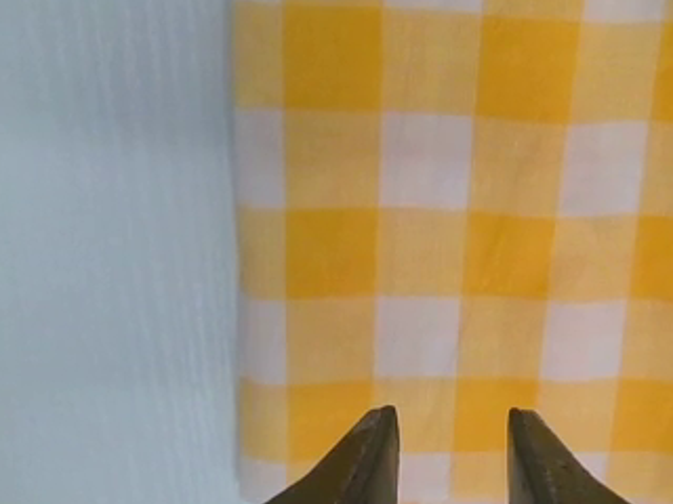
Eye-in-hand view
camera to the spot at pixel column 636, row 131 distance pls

Approximately 21.4 cm

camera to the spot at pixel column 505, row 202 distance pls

Approximately 22.3 cm

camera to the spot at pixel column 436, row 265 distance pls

Approximately 23.0 cm

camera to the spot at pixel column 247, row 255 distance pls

Approximately 23.1 cm

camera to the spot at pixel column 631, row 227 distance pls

Approximately 22.3 cm

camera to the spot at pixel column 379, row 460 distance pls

Approximately 11.8 cm

